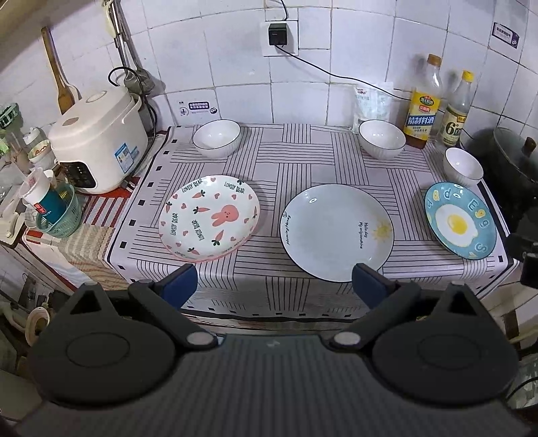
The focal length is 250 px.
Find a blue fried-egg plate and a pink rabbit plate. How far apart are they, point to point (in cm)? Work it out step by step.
Blue fried-egg plate: pixel (460, 219), depth ≈ 43.5 cm
Pink rabbit plate: pixel (209, 217), depth ≈ 47.9 cm
Offset across the image ≈ 52.8 cm
Depth offset = 47.9 - 43.5 = 4.4 cm
Straight-line distance = √(offset across the image² + depth offset²) = √(52.8² + 4.4²) = 53.0 cm
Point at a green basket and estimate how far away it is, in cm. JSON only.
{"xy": [69, 223], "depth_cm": 47.1}
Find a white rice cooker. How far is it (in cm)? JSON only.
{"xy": [99, 140], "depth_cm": 44.0}
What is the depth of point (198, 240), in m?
0.447
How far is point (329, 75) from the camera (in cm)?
55.6
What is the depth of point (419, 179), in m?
0.523
